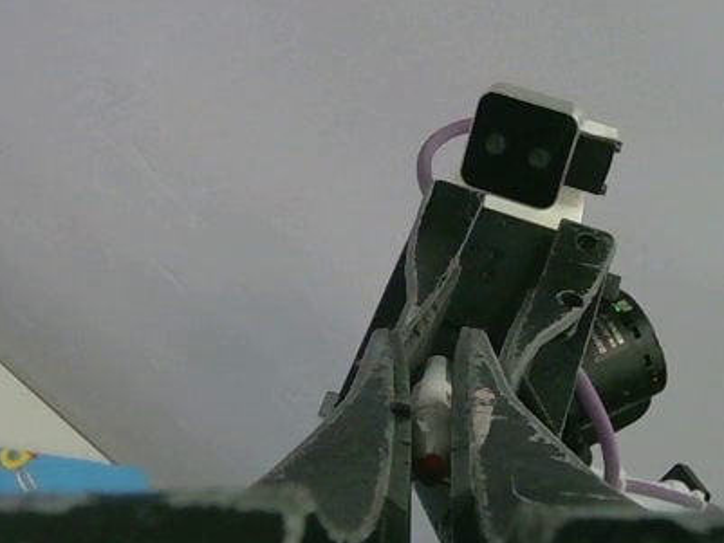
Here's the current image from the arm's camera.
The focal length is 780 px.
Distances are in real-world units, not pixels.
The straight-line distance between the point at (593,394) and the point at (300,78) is 0.544 metres.
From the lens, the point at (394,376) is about 0.115 metres away.
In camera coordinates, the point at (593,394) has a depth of 0.331 metres.
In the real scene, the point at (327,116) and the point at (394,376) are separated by 0.697 metres, point to point.
